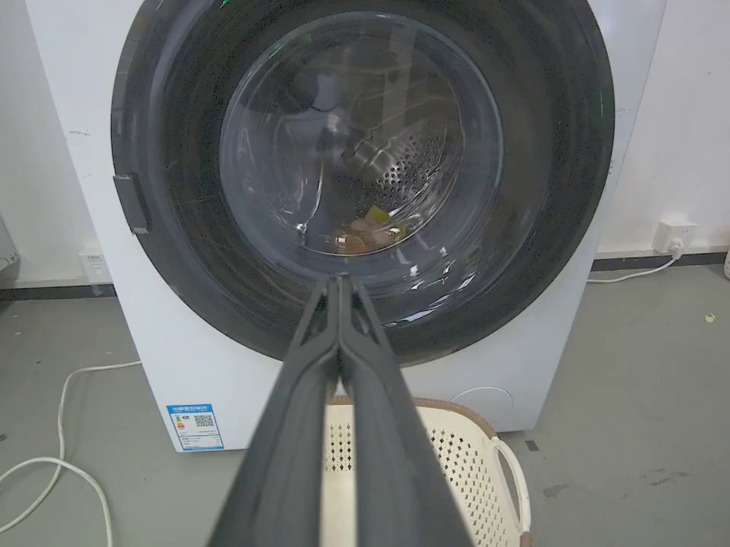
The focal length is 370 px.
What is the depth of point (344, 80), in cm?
37.9
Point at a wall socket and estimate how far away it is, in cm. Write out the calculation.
Pixel: (676, 229)
Edges: (654, 236), (693, 236)
Size in the image = 693 - 654 = 39 px
Actual size ≈ 10.8 cm
Depth = focal length · actual size / size in the image = 370 · 10.8 / 39 = 102.5 cm
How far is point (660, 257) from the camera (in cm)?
108.3
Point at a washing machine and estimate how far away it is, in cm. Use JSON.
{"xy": [379, 141], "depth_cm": 42.2}
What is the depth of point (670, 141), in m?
0.937
